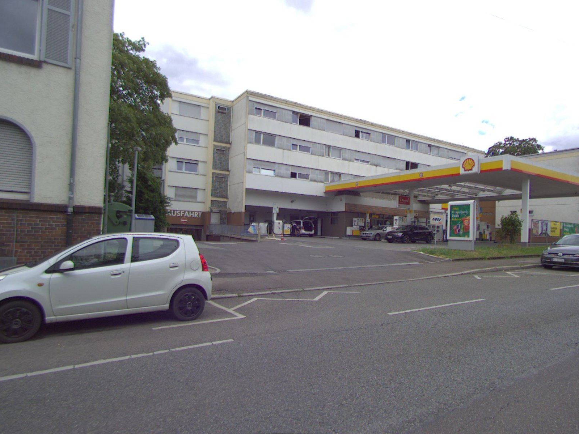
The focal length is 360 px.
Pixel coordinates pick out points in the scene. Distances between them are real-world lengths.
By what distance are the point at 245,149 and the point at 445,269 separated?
79.2 ft

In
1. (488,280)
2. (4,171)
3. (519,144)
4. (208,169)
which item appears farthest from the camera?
(519,144)

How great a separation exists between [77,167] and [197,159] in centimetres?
2764

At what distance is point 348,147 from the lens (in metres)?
40.0

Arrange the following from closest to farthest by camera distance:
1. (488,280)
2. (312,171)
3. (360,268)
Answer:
1. (488,280)
2. (360,268)
3. (312,171)

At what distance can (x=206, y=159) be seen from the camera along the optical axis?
3535 cm

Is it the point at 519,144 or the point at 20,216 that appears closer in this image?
the point at 20,216

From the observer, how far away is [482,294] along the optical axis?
26.5 ft

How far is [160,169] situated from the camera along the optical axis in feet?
110

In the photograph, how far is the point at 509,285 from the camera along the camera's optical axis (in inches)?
377

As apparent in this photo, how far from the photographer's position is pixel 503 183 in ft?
99.7

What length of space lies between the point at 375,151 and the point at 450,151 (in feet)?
47.0

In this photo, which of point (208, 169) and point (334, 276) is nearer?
point (334, 276)

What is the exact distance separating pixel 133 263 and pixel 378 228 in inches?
1141

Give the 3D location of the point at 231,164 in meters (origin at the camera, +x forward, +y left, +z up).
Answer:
(35.38, 5.77, 4.99)

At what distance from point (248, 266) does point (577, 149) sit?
146 ft

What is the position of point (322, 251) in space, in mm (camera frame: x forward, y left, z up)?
(15917, -1456, -1475)

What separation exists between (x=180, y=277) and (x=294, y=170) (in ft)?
118

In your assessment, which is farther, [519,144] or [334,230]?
[519,144]

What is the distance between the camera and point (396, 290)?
29.0 feet

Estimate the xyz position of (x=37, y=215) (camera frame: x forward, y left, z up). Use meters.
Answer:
(8.09, 5.78, 0.02)

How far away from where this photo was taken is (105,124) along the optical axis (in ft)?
30.7

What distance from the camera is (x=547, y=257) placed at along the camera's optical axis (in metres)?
14.6
